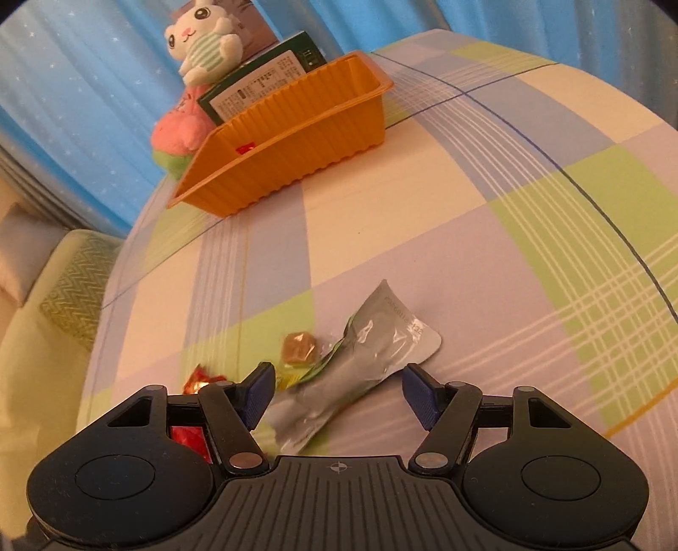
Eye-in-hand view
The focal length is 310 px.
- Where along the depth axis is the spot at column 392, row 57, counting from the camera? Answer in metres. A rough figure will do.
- 0.45 m
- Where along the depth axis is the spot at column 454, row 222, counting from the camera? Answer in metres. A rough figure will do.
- 0.21 m
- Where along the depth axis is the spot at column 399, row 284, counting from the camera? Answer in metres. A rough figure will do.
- 0.20 m
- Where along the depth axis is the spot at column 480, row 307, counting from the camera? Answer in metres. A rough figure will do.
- 0.17 m
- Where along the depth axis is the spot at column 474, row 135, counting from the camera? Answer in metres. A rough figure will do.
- 0.25 m
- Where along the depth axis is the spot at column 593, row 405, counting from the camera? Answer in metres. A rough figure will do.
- 0.11 m
